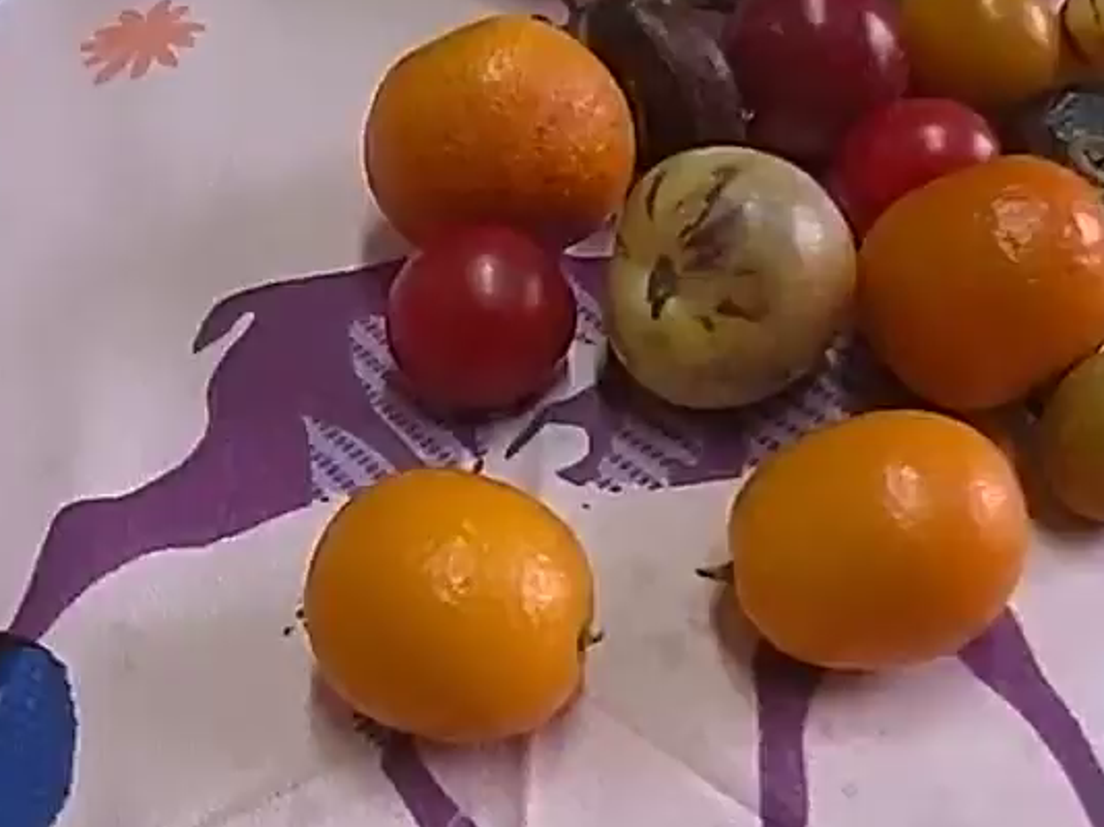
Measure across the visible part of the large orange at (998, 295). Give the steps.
Real span: about 3.6 cm
Endpoints: (940, 180), (1043, 385)
Span in pixels = sqrt((1043 - 940)^2 + (385 - 180)^2) = 229 px
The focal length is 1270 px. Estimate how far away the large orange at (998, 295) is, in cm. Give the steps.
Depth = focal length * real span / span in pixels = 1270 * 3.6 / 229 = 20.0 cm
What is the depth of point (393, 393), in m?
0.214
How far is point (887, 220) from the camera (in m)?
0.200
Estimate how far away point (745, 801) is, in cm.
15.7
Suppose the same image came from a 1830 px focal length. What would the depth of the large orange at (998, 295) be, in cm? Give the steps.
Depth = focal length * real span / span in pixels = 1830 * 3.6 / 229 = 28.8 cm
